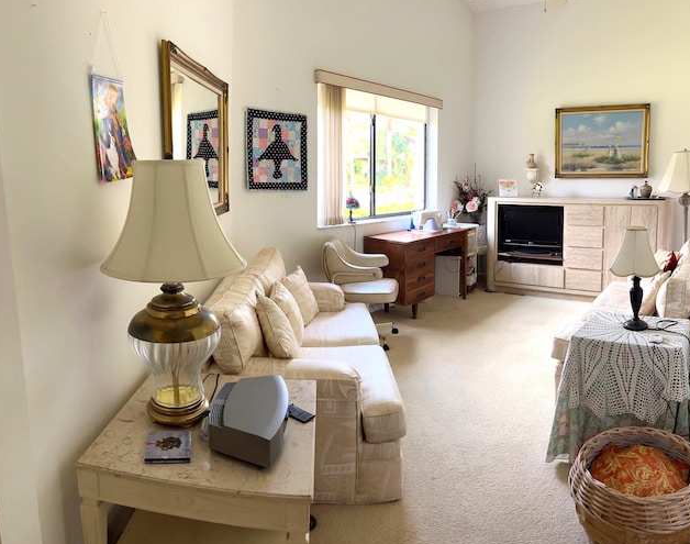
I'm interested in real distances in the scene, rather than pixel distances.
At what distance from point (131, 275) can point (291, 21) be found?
10.8 feet

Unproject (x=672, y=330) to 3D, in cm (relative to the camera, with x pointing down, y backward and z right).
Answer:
(27, -268, 151)

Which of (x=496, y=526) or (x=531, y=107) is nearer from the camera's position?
(x=496, y=526)

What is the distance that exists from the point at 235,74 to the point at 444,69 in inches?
130

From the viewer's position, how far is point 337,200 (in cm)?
515

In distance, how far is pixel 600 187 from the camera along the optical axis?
6.50 metres

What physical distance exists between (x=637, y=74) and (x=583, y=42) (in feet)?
2.23

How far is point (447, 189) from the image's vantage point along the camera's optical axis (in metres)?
6.83

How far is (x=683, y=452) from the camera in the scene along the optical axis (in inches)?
88.5

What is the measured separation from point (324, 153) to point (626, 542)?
3.73 m

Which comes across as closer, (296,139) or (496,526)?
(496,526)

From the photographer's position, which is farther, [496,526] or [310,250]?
[310,250]

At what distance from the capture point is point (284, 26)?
428cm

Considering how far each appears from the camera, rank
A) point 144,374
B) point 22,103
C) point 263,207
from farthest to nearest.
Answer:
point 263,207 → point 144,374 → point 22,103

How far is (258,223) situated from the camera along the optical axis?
13.9ft

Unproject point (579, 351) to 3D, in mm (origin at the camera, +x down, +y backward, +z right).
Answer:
(353, -2609, 1048)

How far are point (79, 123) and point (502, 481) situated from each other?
89.5 inches

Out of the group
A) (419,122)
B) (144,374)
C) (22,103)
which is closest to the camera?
(22,103)

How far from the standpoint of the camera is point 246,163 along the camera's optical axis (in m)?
4.09

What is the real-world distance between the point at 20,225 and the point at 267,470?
0.88 m

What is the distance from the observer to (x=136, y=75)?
2.19 meters

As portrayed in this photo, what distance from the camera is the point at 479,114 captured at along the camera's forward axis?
23.5ft

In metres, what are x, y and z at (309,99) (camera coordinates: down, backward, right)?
(-1.36, -4.61, -0.28)
